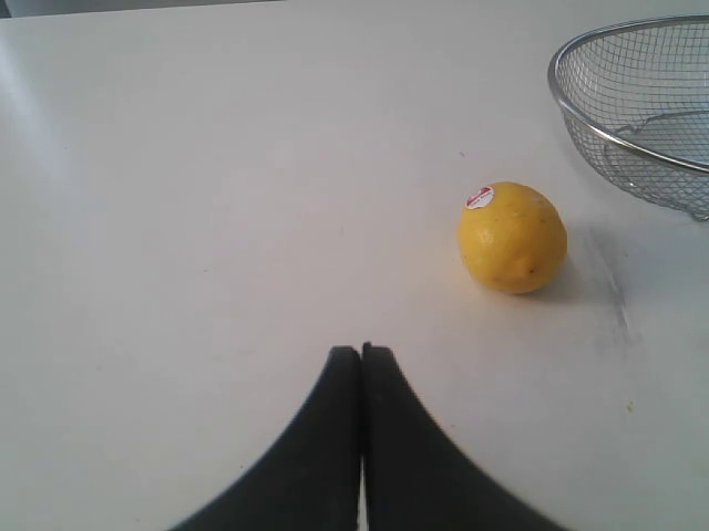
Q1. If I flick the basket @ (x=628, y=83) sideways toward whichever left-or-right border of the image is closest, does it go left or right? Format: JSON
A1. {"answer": "right"}

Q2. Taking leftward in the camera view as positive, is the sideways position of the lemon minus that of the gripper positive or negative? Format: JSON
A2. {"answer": "negative"}

